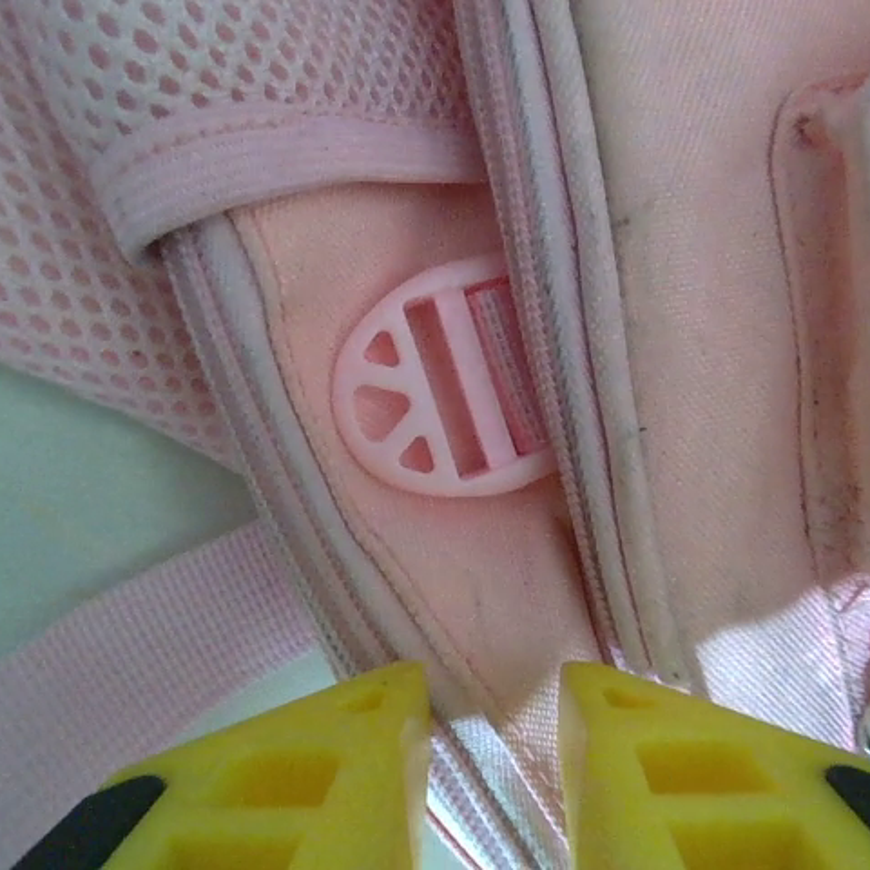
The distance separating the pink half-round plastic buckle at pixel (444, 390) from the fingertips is 4 cm.
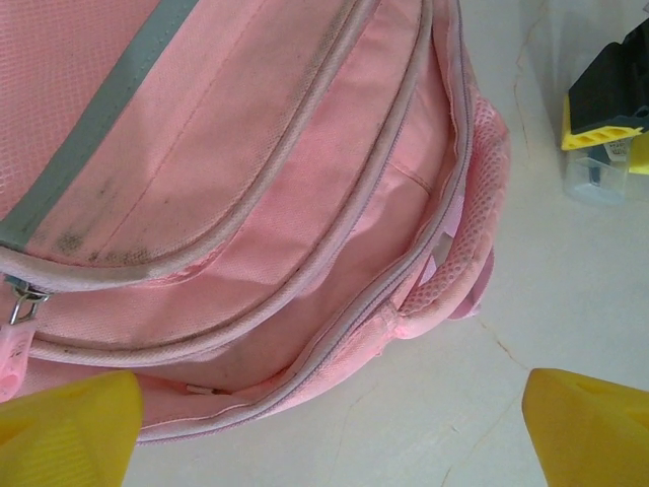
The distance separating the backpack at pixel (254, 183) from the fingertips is 7 cm.
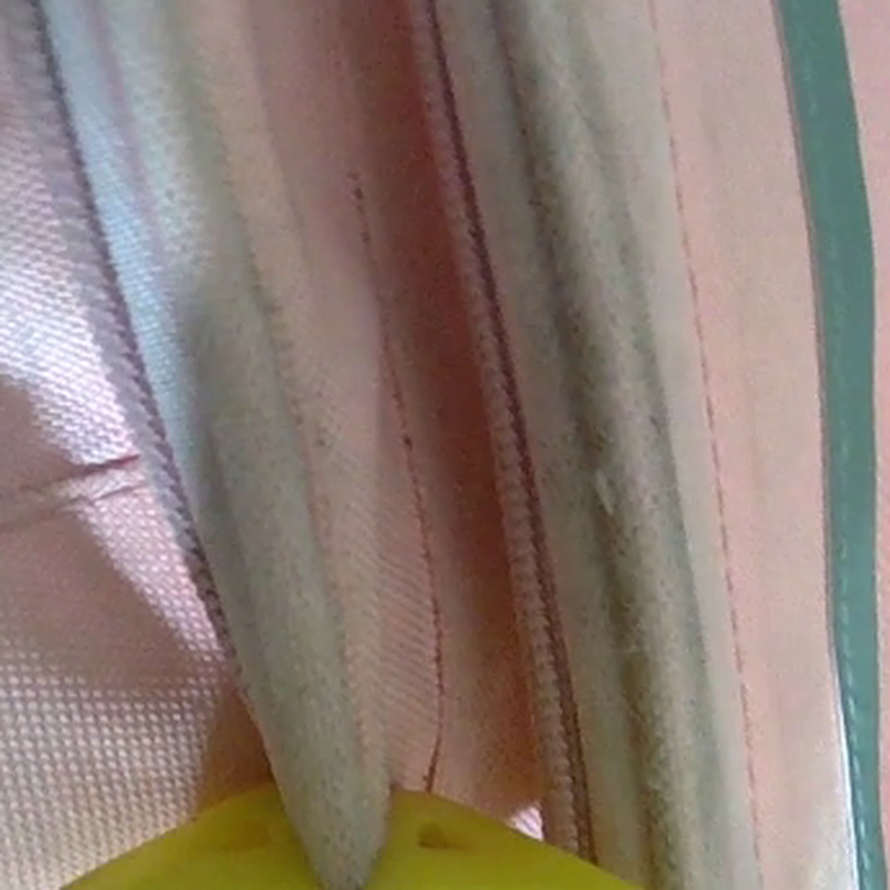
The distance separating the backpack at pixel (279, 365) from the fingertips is 5 cm.
